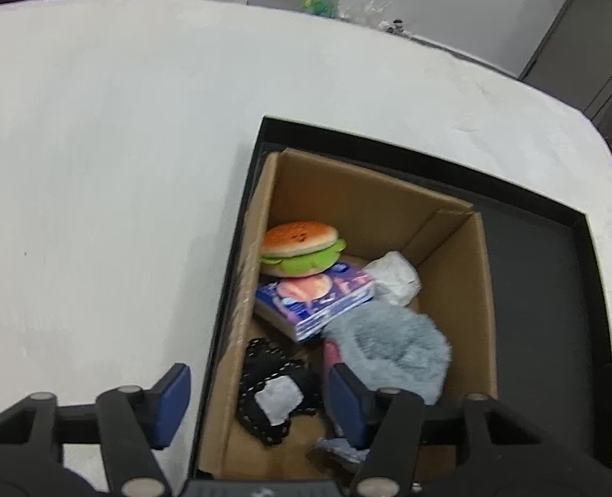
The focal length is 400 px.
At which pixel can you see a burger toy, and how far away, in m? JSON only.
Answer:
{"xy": [301, 249], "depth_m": 0.259}

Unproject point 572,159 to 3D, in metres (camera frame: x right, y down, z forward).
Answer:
(0.441, -0.151, 0.545)

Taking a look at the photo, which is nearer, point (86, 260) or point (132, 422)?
point (132, 422)

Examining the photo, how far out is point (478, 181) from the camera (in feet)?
1.304

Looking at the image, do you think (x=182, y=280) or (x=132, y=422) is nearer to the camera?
(x=132, y=422)

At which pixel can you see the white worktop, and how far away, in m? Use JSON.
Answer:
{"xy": [24, 198], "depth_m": 0.297}

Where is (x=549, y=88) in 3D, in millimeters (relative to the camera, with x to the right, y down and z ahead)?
(1009, -661, 1337)

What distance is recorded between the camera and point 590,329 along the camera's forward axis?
14.22 inches

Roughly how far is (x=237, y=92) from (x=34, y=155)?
0.754 feet

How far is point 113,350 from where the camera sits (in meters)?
0.252

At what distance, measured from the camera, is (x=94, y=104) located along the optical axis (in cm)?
37.4

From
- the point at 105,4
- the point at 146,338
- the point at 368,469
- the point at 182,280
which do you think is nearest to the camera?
the point at 368,469

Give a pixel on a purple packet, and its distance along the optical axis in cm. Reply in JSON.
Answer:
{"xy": [318, 298], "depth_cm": 25.0}

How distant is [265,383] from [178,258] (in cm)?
12.7

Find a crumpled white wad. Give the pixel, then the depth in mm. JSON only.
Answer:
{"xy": [396, 276], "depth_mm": 289}

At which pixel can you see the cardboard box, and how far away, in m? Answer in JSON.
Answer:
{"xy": [486, 307], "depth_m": 0.231}

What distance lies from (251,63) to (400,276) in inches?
13.17

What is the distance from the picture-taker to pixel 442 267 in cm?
29.2

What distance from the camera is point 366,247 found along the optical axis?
31.2 centimetres

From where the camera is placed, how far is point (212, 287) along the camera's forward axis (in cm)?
29.6

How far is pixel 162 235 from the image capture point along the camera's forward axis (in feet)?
1.015

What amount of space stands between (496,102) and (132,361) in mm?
620
